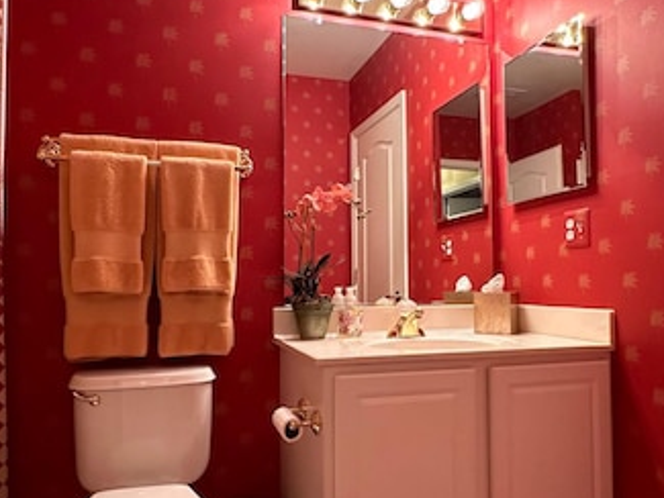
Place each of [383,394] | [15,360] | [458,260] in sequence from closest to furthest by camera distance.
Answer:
[383,394]
[15,360]
[458,260]

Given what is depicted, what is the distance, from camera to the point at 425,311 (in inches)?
75.6

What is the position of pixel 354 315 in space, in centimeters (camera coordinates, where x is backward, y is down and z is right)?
(-173, 23, 7)

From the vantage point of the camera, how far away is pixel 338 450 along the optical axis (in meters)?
1.25

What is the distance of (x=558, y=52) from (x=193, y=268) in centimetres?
138

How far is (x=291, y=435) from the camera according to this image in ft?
4.16

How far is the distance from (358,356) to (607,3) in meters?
1.29

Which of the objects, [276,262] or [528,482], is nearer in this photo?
[528,482]

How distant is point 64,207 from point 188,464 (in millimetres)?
833

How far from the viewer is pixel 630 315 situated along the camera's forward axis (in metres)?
1.46

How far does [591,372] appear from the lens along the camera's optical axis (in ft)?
4.91

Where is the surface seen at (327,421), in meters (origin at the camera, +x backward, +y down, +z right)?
(-1.24, 0.42, -0.01)

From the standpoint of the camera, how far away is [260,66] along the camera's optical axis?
1.81 metres

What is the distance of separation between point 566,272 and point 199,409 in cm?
124

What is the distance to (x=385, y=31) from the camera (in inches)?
76.8

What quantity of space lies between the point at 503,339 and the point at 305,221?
30.2 inches

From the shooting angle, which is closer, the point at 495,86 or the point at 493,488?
the point at 493,488

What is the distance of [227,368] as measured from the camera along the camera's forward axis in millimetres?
1703

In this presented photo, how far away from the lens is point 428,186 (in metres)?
1.97

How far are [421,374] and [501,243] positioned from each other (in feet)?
2.94

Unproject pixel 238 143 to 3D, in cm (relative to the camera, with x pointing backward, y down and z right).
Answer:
(-177, -36, -33)

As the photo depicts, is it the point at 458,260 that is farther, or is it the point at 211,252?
the point at 458,260

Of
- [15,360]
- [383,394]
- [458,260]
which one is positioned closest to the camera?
[383,394]
